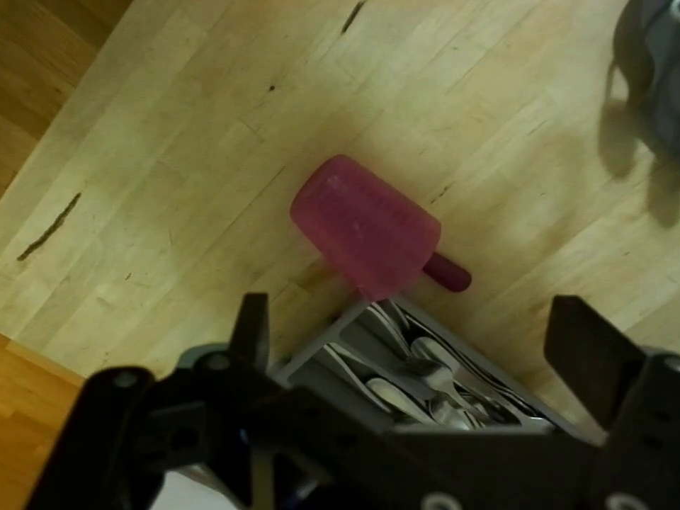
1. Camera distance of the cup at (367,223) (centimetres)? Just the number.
32.8
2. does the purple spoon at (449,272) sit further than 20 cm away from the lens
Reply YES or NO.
YES.
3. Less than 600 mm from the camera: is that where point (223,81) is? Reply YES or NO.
YES.
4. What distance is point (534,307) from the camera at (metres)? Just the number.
0.455
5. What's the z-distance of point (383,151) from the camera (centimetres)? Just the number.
37.0
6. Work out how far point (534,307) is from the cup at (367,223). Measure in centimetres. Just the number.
20.6
